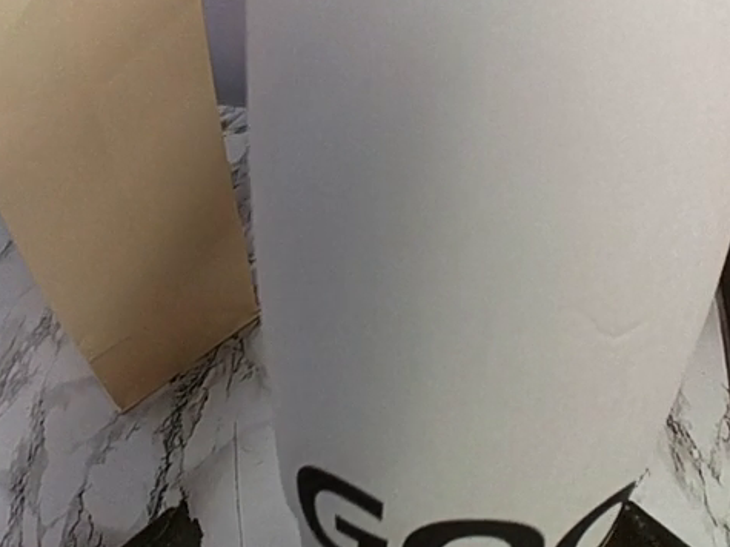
Question: Which one's nearer, pixel (189, 74) or pixel (285, 318)?
[1] pixel (285, 318)
[2] pixel (189, 74)
Answer: [1]

Question: Seen from the camera, which is farther off, pixel (102, 123) or pixel (73, 418)?
[1] pixel (73, 418)
[2] pixel (102, 123)
Answer: [1]

Question: What distance is there between pixel (358, 272) and pixel (49, 478)?
[1] 18 centimetres
[2] 30 centimetres
Answer: [2]

Question: From the camera's viewpoint, is pixel (49, 478) closer in than pixel (358, 272)?
[1] Yes
[2] No
Answer: [2]

Question: quick q: pixel (111, 487) under 60 centimetres from the cam?
[1] No
[2] Yes
Answer: [2]

Question: how far between pixel (73, 418) and pixel (102, 123)
[1] 19 centimetres
[2] 31 centimetres
Answer: [1]

